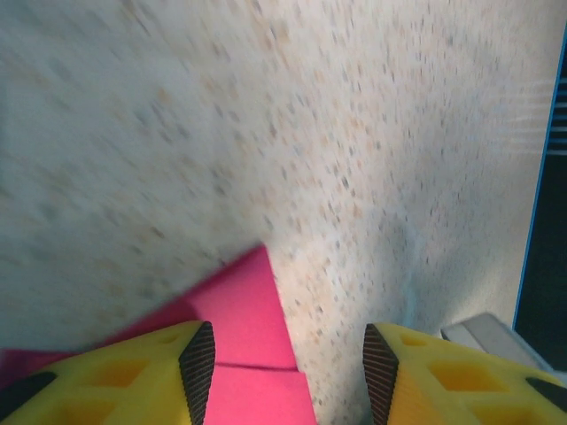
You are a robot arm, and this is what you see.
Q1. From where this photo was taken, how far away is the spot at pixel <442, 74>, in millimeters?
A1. I'd say 191 millimeters.

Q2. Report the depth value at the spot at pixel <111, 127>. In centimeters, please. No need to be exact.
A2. 7 centimeters or so.

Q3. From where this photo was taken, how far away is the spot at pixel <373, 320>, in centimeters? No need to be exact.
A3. Around 18 centimeters.

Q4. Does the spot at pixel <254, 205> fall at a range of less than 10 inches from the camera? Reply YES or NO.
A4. YES

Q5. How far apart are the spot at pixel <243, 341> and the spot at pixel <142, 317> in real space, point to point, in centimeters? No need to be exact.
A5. roughly 4 centimeters

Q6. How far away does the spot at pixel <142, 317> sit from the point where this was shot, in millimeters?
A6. The depth is 84 millimeters.

